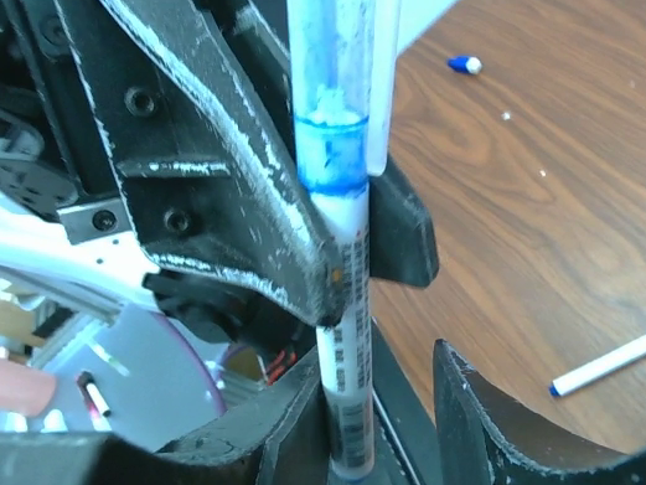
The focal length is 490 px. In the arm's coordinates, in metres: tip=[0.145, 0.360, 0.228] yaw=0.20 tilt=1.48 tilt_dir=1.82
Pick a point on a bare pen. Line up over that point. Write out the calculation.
Bare pen: at (613, 365)
Spot straight below the gripper: (382, 353)
Error right in the image ≈ 0.046 m
Error up in the image ≈ 0.065 m, after correcting for the viewing angle (in raw pixels, the point is below the landing spot)
Image right, in the arm's axes = (cos(yaw), sin(yaw)) = (cos(0.20), sin(0.20)) = (0.980, 0.199)
Image up, in the arm's axes = (-sin(yaw), cos(yaw)) = (-0.199, 0.980)
Move = error right × image right + error up × image up = 0.046 × (0.980, 0.199) + 0.065 × (-0.199, 0.980) = (0.032, 0.073) m
Target = tip + move = (0.145, 0.360) + (0.032, 0.073) = (0.177, 0.433) m
Length of the move = √(0.032² + 0.073²) = 0.080 m
Lined up before the move (within 0.02 m)? 0.080 ≥ 0.02, so no
